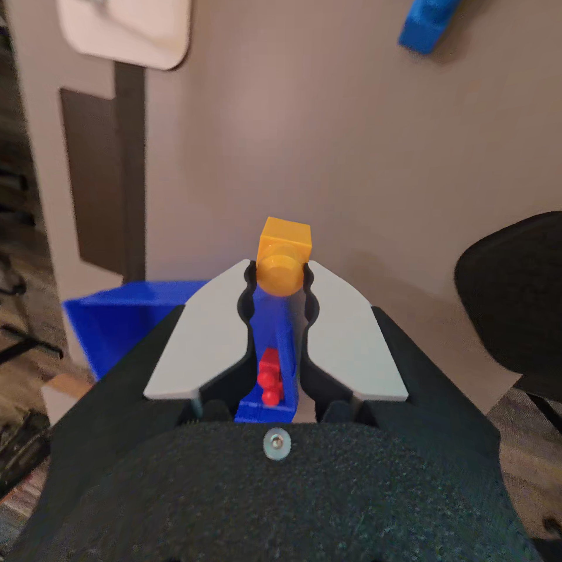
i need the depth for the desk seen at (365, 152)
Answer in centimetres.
It's roughly 25.8 centimetres from the lens.
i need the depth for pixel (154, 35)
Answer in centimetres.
It's roughly 26.4 centimetres from the lens.
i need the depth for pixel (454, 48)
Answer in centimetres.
It's roughly 21.3 centimetres from the lens.
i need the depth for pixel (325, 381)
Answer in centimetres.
It's roughly 6.8 centimetres from the lens.
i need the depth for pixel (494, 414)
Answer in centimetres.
It's roughly 111.8 centimetres from the lens.
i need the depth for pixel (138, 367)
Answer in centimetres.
It's roughly 6.8 centimetres from the lens.
